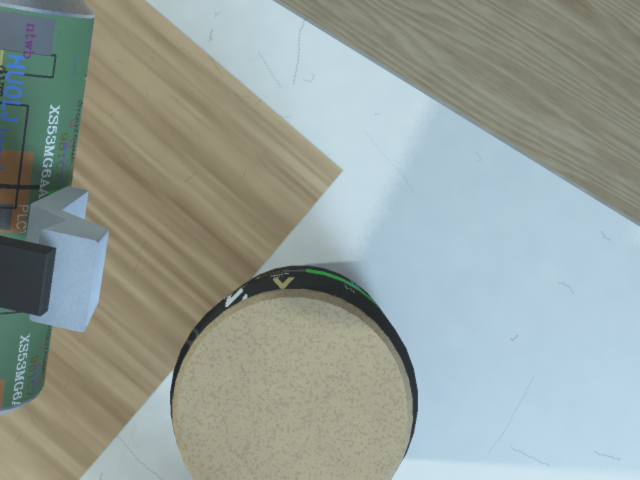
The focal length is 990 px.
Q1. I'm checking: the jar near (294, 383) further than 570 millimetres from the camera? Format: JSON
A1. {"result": false}

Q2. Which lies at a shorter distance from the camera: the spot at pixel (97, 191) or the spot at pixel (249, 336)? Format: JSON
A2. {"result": "spot at pixel (249, 336)"}

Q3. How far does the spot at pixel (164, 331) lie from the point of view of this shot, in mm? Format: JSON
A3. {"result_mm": 458}

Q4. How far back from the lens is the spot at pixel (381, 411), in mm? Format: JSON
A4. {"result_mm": 326}

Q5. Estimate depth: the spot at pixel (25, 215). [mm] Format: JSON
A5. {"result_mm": 298}

